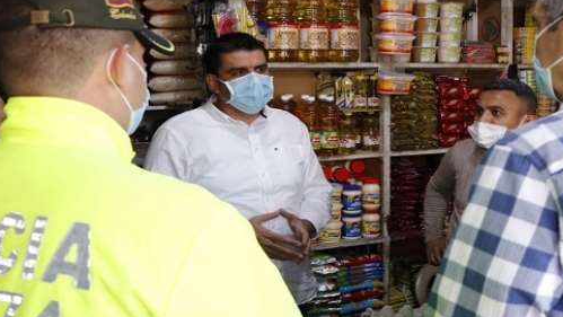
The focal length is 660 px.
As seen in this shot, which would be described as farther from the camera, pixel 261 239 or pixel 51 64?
pixel 261 239

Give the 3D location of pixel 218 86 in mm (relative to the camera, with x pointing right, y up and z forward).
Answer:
(-260, 299, 2749)

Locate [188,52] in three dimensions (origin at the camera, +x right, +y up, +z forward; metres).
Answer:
(-0.47, 0.54, 3.41)

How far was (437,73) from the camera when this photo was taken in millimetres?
4339

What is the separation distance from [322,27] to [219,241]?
2.90m

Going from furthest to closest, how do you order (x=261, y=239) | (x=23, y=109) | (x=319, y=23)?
(x=319, y=23), (x=261, y=239), (x=23, y=109)

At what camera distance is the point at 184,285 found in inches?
31.6

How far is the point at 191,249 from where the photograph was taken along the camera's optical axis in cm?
80

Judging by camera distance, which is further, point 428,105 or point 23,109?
point 428,105

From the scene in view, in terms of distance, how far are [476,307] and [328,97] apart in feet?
8.80

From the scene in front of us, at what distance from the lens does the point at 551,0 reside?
46.5 inches

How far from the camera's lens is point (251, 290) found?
2.81 feet

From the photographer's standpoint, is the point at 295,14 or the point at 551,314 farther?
the point at 295,14

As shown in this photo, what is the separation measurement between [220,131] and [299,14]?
118 cm

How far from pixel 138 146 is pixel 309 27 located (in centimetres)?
110

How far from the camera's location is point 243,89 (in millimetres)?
2706

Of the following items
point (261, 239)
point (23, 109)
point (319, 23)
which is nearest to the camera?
point (23, 109)

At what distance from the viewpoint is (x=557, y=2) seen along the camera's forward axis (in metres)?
1.17

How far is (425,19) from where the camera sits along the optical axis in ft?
12.6

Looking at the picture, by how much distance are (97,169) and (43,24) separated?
23cm

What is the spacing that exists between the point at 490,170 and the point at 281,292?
421mm

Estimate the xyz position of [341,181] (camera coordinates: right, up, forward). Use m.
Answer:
(0.35, -0.13, 3.77)

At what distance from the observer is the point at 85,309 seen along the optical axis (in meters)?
0.82
